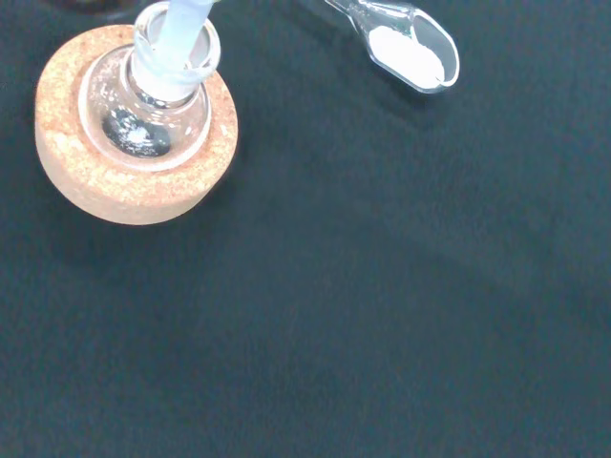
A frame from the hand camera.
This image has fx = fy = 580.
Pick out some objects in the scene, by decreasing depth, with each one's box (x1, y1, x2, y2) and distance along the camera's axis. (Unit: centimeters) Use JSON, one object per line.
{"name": "white powder", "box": [369, 26, 445, 89], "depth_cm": 33.5}
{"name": "clear plastic scoop", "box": [326, 0, 459, 94], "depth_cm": 33.0}
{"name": "round-bottom glass flask", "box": [78, 2, 221, 172], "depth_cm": 22.2}
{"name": "cork ring stand", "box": [35, 25, 238, 225], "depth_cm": 22.0}

